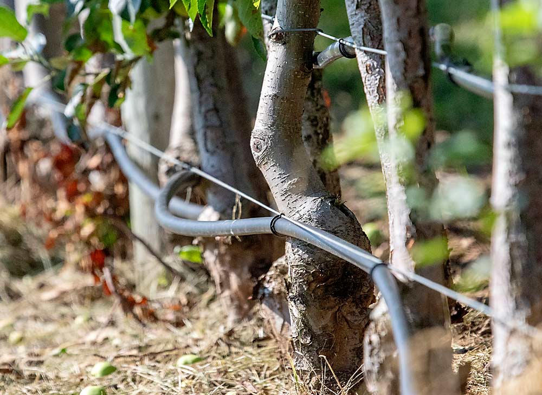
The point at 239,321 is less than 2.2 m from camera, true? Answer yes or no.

Yes.

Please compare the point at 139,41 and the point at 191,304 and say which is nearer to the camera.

The point at 139,41.

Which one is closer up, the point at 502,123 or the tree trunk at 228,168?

The point at 502,123.

